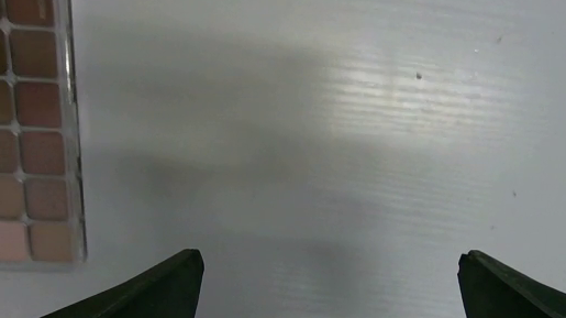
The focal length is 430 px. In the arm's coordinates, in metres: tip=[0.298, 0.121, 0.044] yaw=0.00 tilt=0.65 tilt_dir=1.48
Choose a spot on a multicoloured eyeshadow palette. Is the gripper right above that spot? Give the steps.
Multicoloured eyeshadow palette: pixel (30, 201)
Where the gripper would land: (321, 213)
Gap right in the picture ≈ -0.133 m
Gap up in the picture ≈ 0.009 m
Picture right, in the arm's axes = (cos(yaw), sin(yaw)) = (cos(0.00), sin(0.00)) = (1.000, 0.000)
Picture up, in the arm's axes = (-sin(yaw), cos(yaw)) = (0.000, 1.000)
Move = gap right × picture right + gap up × picture up = -0.133 × (1.000, 0.000) + 0.009 × (0.000, 1.000) = (-0.133, 0.009) m
New position = tip + move = (0.298, 0.121) + (-0.133, 0.009) = (0.165, 0.130) m
Length of the move = √((-0.133)² + 0.009²) = 0.133 m
Lined up (within 0.02 m)? 0.133 ≥ 0.02, so no
